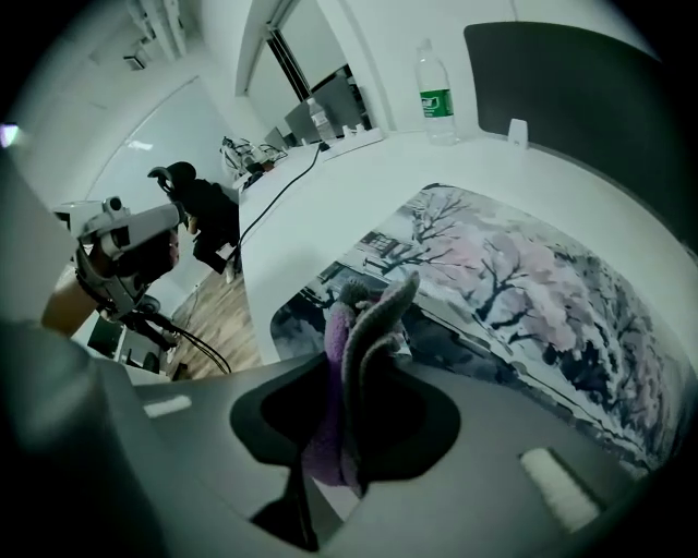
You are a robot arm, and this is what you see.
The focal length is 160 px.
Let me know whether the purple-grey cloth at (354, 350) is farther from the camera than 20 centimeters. No.
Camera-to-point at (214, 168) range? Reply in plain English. Roughly 160.4 centimeters from the viewpoint.
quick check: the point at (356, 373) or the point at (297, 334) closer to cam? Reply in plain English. The point at (356, 373) is the nearer one.
